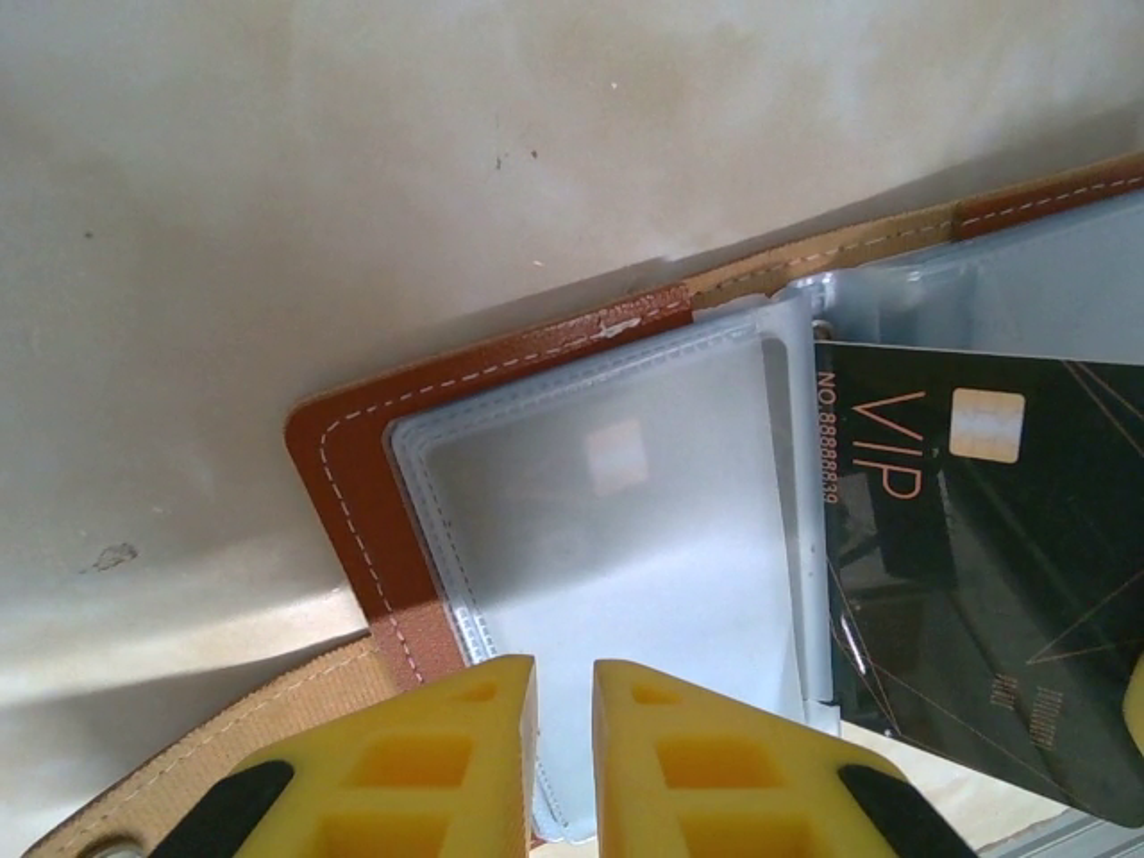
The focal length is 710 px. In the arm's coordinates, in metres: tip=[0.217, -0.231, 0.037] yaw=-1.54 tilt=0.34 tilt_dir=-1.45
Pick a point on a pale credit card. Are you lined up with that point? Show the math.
Pale credit card: pixel (617, 456)
Spot straight below the gripper: (528, 613)
Gap right in the picture: about 0.014 m
Gap up in the picture: about 0.025 m
Picture right, in the arm's axes = (cos(yaw), sin(yaw)) = (cos(-1.54), sin(-1.54)) = (0.031, -1.000)
Picture up, in the arm's axes = (-sin(yaw), cos(yaw)) = (1.000, 0.031)
Move = gap right * picture right + gap up * picture up = 0.014 * (0.031, -1.000) + 0.025 * (1.000, 0.031) = (0.025, -0.013) m
Target = tip + move = (0.217, -0.231) + (0.025, -0.013) = (0.242, -0.244) m
Length of the move = sqrt(0.025^2 + (-0.013)^2) = 0.028 m
Lined up (within 0.02 m)? 0.028 >= 0.02, so no
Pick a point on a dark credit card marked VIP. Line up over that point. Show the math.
Dark credit card marked VIP: pixel (975, 537)
Spot straight below the gripper: (528, 613)
Gap right in the picture: about 0.059 m
Gap up in the picture: about 0.015 m
Picture right, in the arm's axes = (cos(yaw), sin(yaw)) = (cos(-1.54), sin(-1.54)) = (0.031, -1.000)
Picture up, in the arm's axes = (-sin(yaw), cos(yaw)) = (1.000, 0.031)
Move = gap right * picture right + gap up * picture up = 0.059 * (0.031, -1.000) + 0.015 * (1.000, 0.031) = (0.017, -0.059) m
Target = tip + move = (0.217, -0.231) + (0.017, -0.059) = (0.234, -0.290) m
Length of the move = sqrt(0.017^2 + (-0.059)^2) = 0.061 m
Lined up before moving (within 0.02 m)? 0.061 >= 0.02, so no
